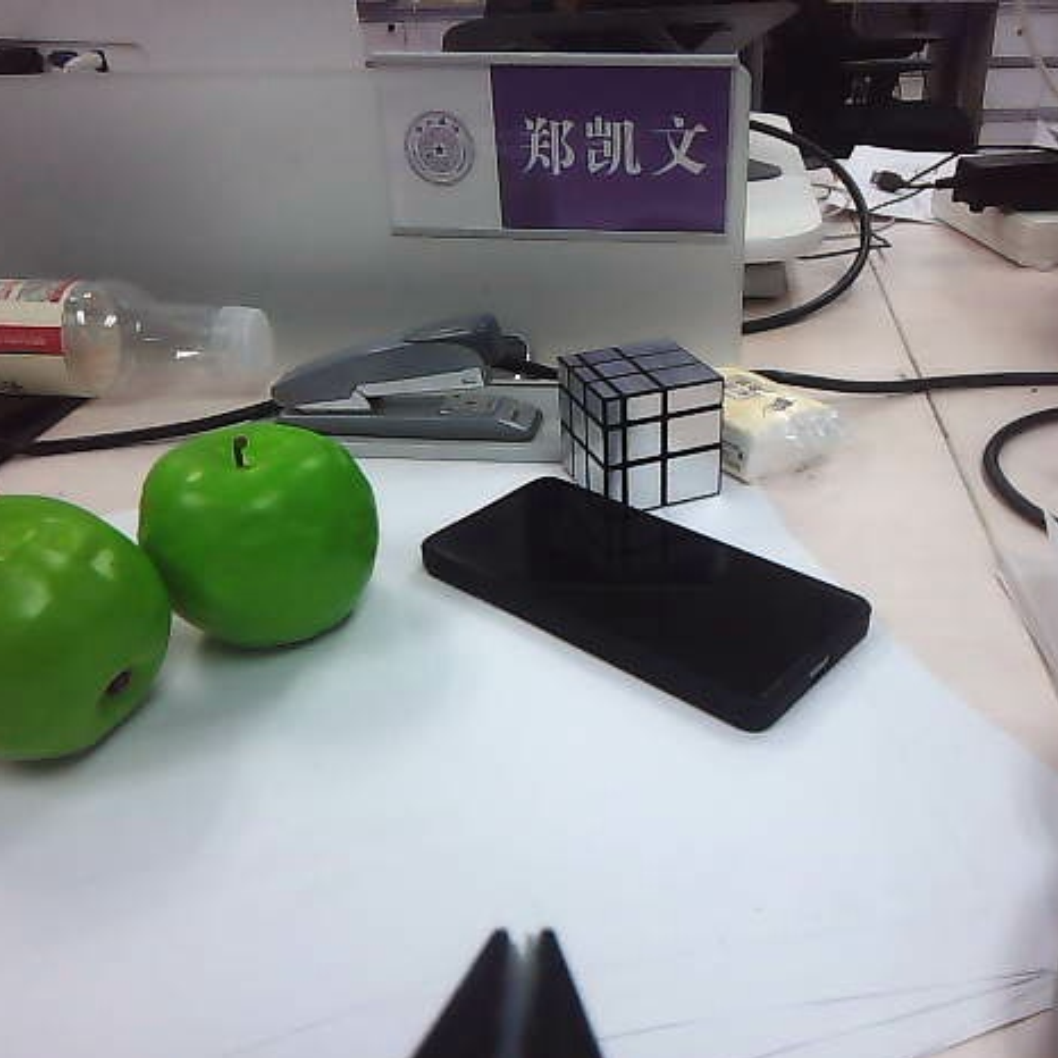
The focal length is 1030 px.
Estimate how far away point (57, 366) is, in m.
0.555
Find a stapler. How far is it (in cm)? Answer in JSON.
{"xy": [418, 384], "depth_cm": 51.7}
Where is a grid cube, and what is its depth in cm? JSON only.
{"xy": [636, 402], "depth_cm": 43.3}
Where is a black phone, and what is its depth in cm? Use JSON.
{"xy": [727, 630], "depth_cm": 36.2}
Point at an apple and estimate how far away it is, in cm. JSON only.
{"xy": [257, 511], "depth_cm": 33.9}
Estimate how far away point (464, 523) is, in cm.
42.9
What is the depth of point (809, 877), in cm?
28.3
